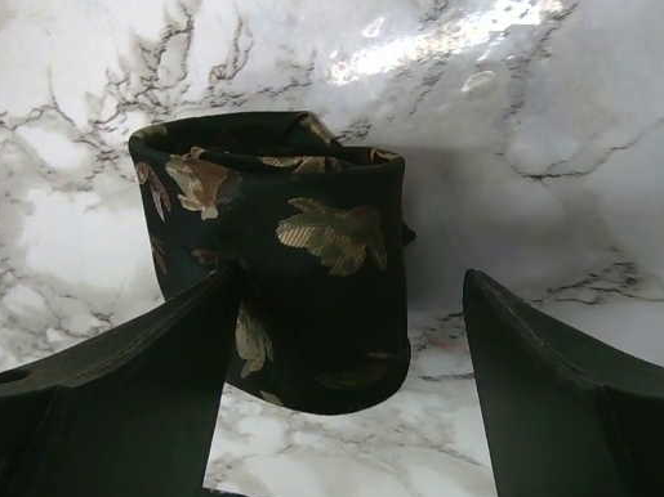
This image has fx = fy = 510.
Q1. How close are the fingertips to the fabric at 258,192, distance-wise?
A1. Looks like 43 millimeters.

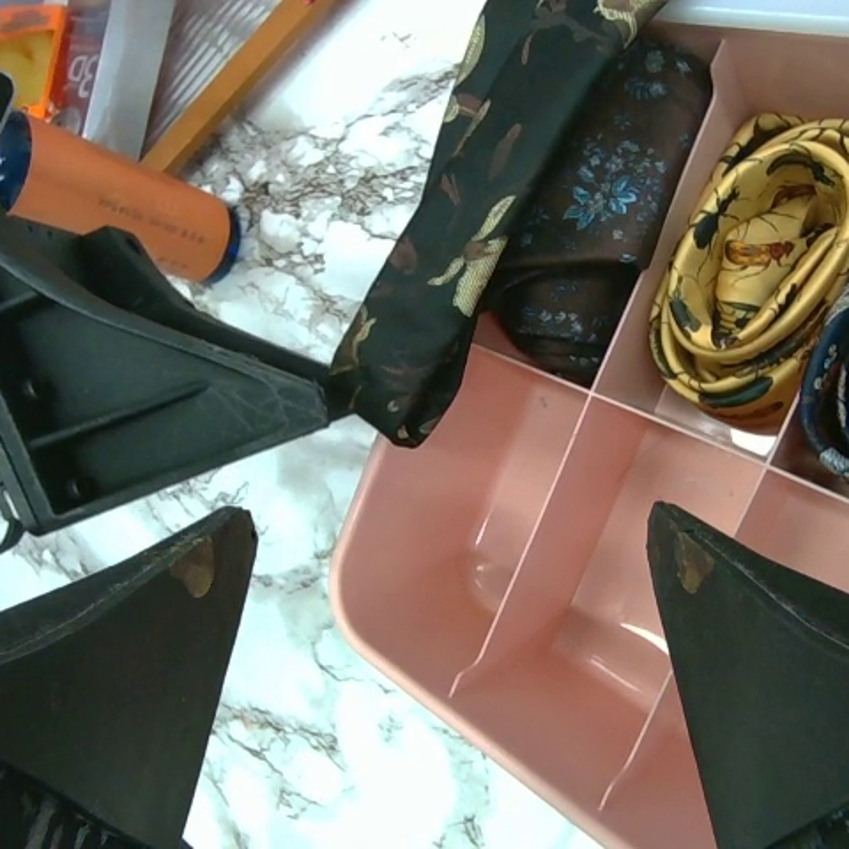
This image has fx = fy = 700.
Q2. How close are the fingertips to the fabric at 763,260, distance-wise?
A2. Looks like 128 millimeters.

